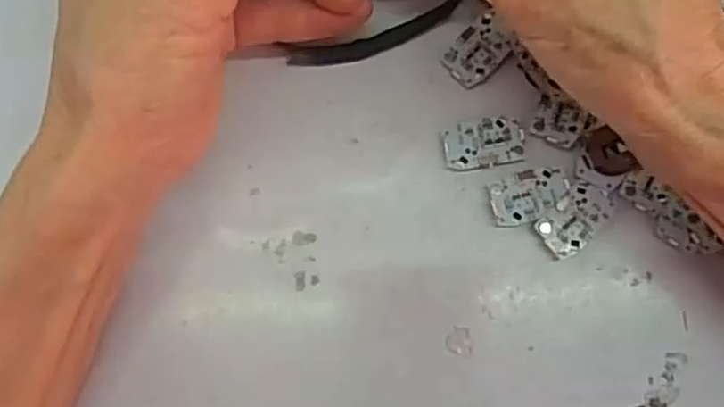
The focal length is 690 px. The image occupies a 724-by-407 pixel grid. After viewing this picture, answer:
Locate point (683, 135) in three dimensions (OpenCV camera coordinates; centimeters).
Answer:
(8.5, -1.8, 18.3)

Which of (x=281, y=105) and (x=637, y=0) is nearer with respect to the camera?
(x=637, y=0)

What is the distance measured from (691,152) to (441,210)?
9.1 cm

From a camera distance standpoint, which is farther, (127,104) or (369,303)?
(369,303)

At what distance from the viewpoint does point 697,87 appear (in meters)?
0.180

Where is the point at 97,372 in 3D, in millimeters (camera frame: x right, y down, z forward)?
(-93, 59, 242)

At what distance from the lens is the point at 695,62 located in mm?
177

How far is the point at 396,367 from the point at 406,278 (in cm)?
3.2

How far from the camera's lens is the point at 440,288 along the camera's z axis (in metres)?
0.249

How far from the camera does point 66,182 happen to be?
0.184 meters

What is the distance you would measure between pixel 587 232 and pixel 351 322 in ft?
0.296

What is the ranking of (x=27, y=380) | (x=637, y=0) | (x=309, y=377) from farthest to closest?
1. (x=309, y=377)
2. (x=27, y=380)
3. (x=637, y=0)

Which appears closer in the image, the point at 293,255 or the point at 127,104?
the point at 127,104

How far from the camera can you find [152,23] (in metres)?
0.173

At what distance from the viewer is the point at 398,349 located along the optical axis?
0.246 meters

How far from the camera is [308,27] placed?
242 millimetres

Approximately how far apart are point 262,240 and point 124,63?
95 millimetres

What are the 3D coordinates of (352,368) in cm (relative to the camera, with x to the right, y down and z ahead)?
(-0.3, 5.8, 24.5)

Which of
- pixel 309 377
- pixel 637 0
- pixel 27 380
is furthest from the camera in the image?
pixel 309 377

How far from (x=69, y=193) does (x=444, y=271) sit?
0.423 ft

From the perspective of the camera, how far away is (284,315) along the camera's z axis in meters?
0.248

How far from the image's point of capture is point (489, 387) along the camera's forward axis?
0.799ft

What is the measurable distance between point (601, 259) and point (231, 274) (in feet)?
0.439
